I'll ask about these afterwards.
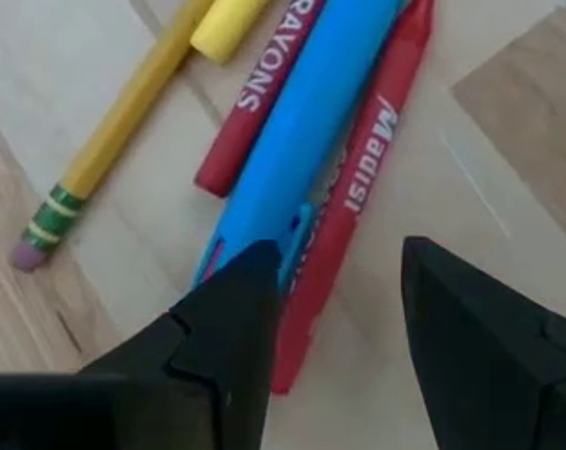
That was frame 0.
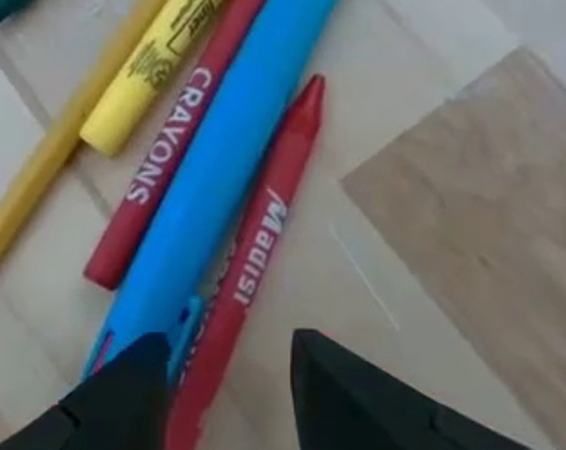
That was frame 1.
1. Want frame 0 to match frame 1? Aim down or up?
up
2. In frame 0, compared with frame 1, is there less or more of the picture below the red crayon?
more
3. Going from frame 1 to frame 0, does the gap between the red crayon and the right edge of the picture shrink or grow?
shrink
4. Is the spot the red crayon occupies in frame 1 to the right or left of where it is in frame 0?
left
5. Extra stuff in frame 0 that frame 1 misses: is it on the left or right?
left
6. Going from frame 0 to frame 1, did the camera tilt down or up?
up
